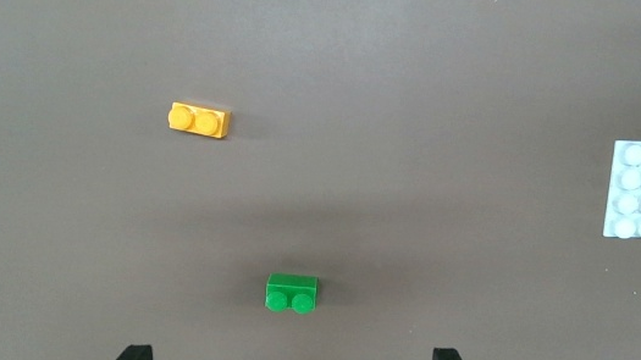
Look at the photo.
- If a plan requires the yellow block seen at 200,120 to be left of the gripper in the camera view, is that requirement met? Format: JSON
- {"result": "yes"}
- Could the gripper sweep through the whole left half of the photo and hit the yellow block seen at 200,120? Format: JSON
- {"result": "yes"}
